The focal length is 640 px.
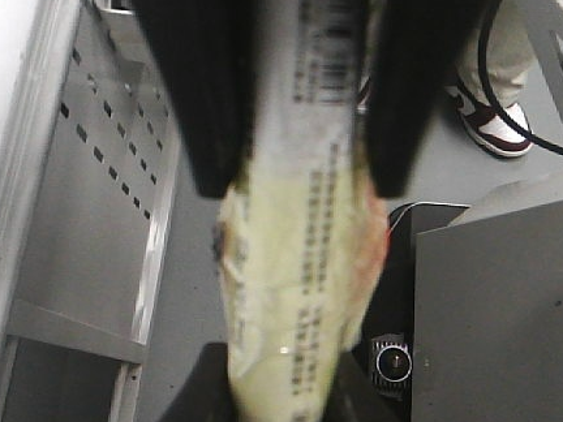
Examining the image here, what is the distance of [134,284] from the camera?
25.18 inches

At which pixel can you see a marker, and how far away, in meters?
[297,253], 0.088 meters

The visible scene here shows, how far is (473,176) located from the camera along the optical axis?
116.0 centimetres

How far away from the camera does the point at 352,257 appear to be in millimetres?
94

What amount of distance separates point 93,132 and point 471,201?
0.822m

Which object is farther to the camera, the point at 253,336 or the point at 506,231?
the point at 506,231

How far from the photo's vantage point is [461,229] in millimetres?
788

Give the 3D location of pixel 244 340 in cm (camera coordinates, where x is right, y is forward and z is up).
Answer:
(-0.5, 9.5, -1.9)

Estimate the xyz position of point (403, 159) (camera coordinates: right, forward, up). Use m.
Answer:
(0.016, 0.085, 0.007)

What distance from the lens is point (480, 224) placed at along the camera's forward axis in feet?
2.439

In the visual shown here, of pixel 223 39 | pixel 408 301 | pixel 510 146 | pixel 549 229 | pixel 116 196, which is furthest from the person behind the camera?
pixel 510 146

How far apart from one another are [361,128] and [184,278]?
1004 mm

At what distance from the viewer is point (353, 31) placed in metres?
0.079

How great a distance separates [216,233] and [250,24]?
32mm

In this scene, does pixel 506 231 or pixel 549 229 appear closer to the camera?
pixel 549 229

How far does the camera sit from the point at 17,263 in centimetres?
26.5

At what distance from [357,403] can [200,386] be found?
23mm

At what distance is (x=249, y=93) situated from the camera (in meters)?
0.083
